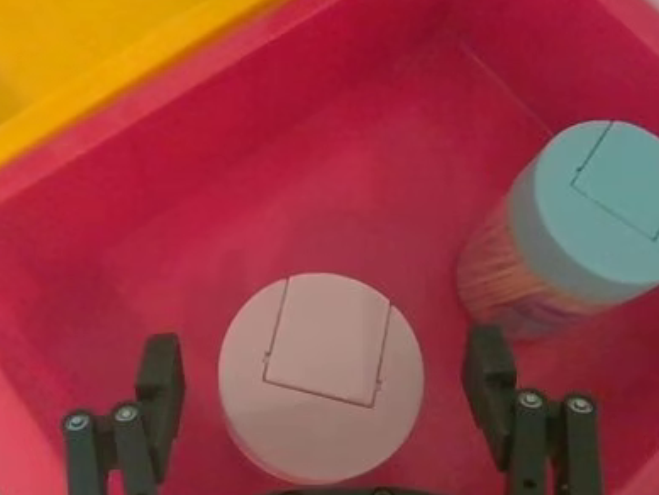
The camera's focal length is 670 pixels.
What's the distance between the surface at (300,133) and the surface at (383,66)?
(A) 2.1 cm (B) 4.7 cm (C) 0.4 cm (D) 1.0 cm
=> B
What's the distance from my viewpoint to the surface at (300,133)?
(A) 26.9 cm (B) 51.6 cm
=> A
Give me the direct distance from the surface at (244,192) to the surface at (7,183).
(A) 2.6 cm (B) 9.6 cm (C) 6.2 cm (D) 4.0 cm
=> B
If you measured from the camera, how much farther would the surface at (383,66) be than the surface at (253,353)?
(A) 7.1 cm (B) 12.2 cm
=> B
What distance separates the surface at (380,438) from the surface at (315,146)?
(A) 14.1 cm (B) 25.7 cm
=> A
